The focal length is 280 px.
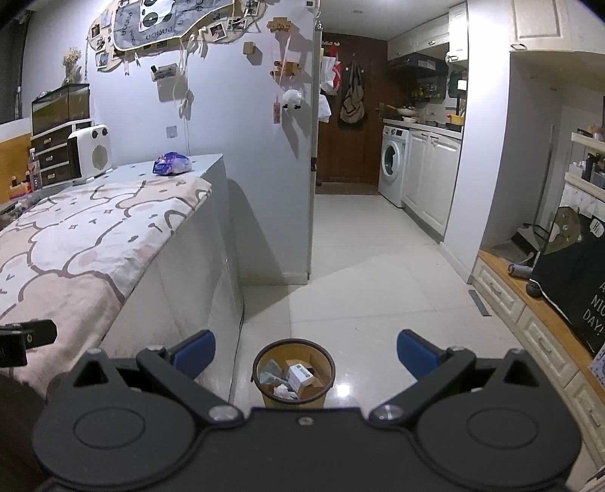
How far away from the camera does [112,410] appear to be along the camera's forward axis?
4.7 centimetres

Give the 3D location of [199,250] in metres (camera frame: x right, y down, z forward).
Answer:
(-0.286, -0.031, 0.700)

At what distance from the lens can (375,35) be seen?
2405 millimetres

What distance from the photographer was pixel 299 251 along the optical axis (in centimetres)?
151.6

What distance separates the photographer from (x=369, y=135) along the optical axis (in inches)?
123.13

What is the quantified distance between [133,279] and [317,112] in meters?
1.133

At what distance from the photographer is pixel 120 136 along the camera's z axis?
1075mm

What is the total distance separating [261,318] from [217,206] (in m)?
0.623

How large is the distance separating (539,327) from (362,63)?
3.196m

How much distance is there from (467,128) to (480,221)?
0.634 meters

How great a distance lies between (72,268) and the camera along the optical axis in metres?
0.321

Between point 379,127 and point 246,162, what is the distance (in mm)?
2477

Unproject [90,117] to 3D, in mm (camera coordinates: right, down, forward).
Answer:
(-1136, -753, 981)

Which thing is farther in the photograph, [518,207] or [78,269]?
[518,207]

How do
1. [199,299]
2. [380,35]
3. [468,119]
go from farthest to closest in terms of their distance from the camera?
[380,35], [468,119], [199,299]

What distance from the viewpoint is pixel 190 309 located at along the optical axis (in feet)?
1.984

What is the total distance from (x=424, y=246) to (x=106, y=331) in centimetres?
214.0

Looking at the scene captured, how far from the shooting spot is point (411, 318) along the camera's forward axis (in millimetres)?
1359

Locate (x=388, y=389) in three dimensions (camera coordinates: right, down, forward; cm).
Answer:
(31.9, 50.2, 100.4)

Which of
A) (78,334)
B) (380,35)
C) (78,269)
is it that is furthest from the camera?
(380,35)

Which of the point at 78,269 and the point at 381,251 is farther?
the point at 381,251

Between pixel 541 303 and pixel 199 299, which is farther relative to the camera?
pixel 541 303

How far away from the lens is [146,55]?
2.918 ft
